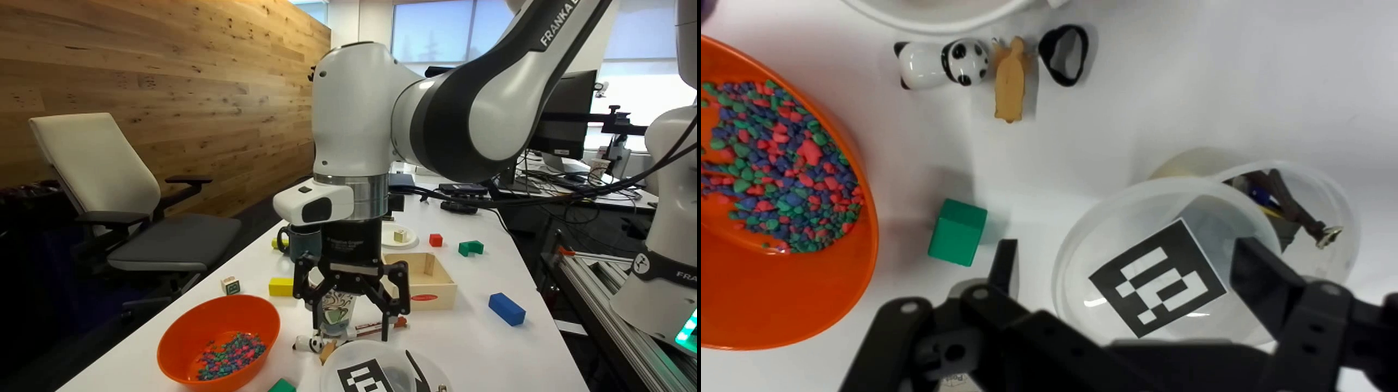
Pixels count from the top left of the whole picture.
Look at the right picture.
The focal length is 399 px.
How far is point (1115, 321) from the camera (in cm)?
23.2
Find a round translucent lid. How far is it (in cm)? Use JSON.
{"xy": [1076, 271], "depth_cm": 21.9}
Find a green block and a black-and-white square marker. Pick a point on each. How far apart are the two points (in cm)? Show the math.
Green block: at (956, 233), depth ≈ 24.9 cm
Black-and-white square marker: at (1101, 277), depth ≈ 21.9 cm
Gap across the image ≈ 8.9 cm
Depth gap = 24.9 - 21.9 = 3.0 cm
Distance = √(gap across the image² + depth gap²) = √(8.9² + 3.0²) = 9.4 cm
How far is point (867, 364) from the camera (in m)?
0.09
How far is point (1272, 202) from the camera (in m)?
0.22
